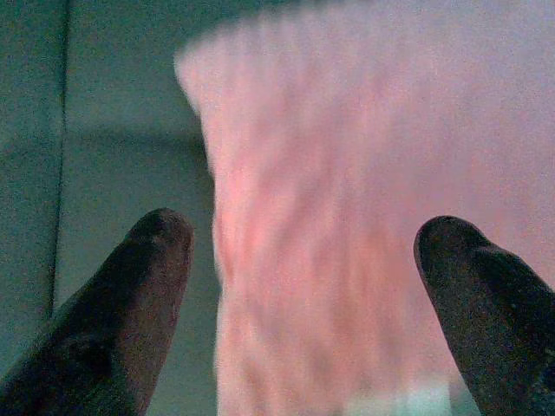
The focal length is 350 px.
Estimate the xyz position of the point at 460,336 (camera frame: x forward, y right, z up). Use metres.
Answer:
(0.082, 0.042, -0.030)

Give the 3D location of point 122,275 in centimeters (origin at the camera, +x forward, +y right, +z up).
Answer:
(6.9, -3.1, -1.3)

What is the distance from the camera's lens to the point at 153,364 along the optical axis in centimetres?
7.8

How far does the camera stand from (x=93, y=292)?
0.213 ft

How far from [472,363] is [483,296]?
0.016m

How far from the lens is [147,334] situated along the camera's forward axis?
0.237 ft

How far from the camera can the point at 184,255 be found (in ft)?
0.307

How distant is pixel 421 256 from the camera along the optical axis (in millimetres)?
102

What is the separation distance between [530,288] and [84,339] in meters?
0.082

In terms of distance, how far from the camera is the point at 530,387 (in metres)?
0.060

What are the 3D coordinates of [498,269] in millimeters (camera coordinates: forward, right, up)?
(74, 46, -13)

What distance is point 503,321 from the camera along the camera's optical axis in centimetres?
6.7

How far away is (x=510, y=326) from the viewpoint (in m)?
0.065

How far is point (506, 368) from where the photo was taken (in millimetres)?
67
